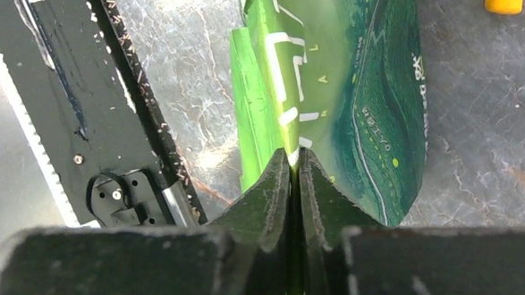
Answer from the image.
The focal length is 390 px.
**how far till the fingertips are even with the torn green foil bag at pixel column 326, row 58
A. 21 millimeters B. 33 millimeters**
B.

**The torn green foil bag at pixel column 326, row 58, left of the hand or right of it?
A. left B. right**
B.

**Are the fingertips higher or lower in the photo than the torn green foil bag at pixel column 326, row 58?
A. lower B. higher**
A.

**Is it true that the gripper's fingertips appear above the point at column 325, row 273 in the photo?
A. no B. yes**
B.

